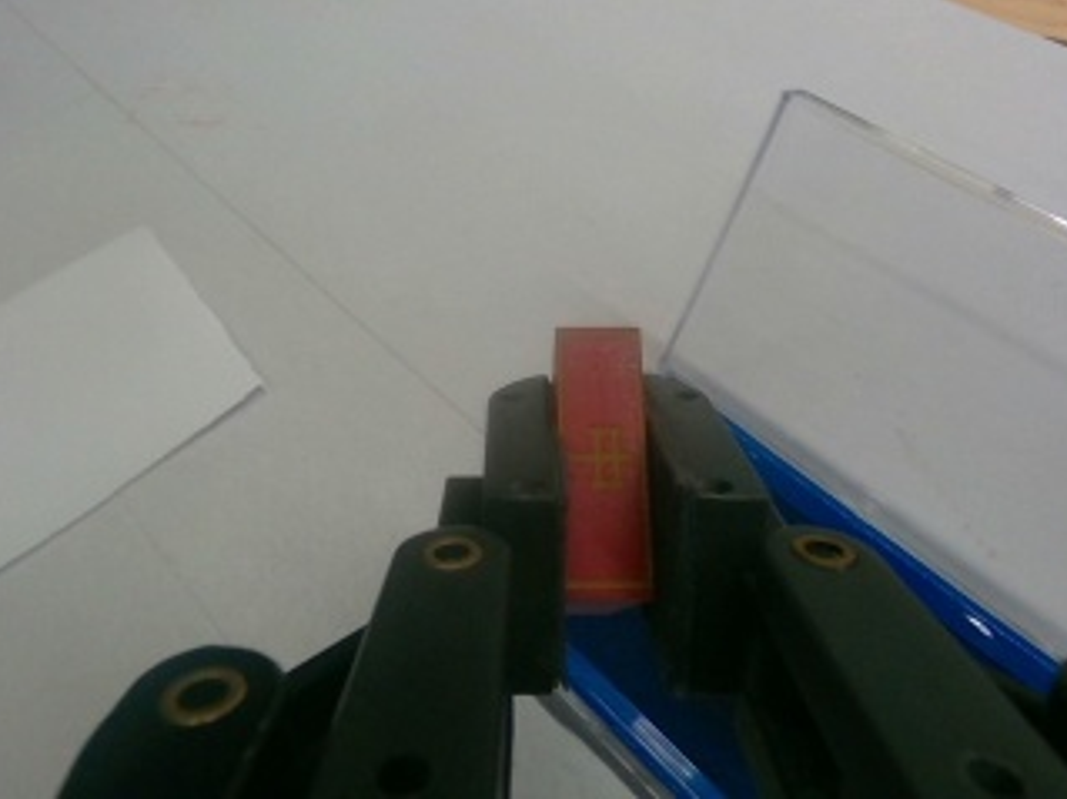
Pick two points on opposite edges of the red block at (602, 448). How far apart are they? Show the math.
Physical span ≈ 3.7 cm
Edge pixels: (596, 330), (612, 610)
Span in the image = √((612 − 596)² + (610 − 330)²) = 280 px
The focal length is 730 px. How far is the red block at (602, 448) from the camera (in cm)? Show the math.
Depth = focal length × physical span ÷ span in the image = 730 × 3.7 ÷ 280 = 9.6 cm
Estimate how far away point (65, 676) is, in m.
0.191
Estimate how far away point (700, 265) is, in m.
0.254
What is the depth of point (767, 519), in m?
0.076
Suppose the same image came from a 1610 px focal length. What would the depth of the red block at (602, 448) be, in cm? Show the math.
Depth = focal length × physical span ÷ span in the image = 1610 × 3.7 ÷ 280 = 21.3 cm
